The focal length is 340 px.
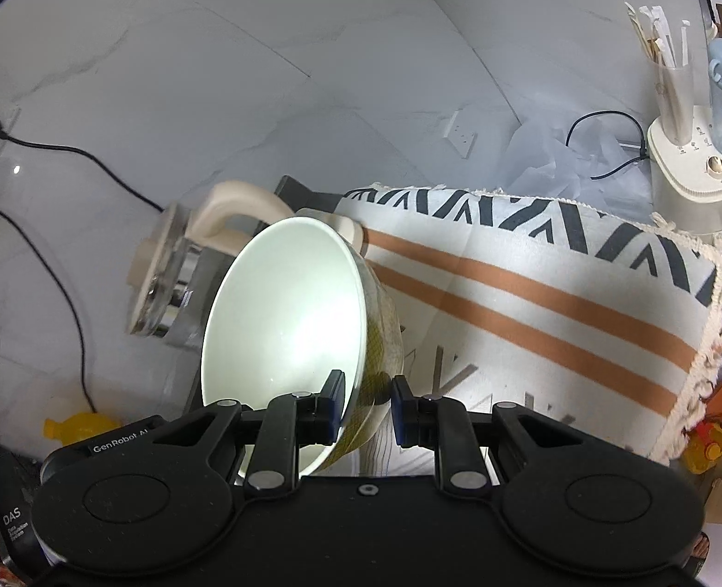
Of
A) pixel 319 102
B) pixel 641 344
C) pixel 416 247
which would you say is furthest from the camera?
pixel 319 102

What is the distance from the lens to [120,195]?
0.355 meters

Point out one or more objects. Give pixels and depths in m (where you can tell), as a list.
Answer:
- kettle (173, 279): 0.272 m
- white appliance (686, 163)
- wall socket (462, 134): 0.706 m
- striped cloth (542, 307): 0.215 m
- pale green bowl (289, 325): 0.218 m

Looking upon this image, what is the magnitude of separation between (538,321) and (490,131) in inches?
28.66

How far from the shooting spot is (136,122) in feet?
1.108

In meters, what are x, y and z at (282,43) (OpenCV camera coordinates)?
(-0.123, -0.386, 0.419)

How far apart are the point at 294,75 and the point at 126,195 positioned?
0.999ft

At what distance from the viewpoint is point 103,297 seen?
373mm

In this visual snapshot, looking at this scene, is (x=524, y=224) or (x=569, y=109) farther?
(x=569, y=109)

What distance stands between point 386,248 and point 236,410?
0.279 meters

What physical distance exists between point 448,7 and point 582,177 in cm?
50.2

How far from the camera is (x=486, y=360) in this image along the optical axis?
23.2cm

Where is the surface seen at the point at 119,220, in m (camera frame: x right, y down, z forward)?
(-0.318, -0.096, 0.364)

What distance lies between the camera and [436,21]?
22.49 inches

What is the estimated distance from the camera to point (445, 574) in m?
0.035

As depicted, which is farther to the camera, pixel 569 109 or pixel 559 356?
pixel 569 109

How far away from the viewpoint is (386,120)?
57.6cm

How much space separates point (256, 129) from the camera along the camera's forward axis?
0.445m
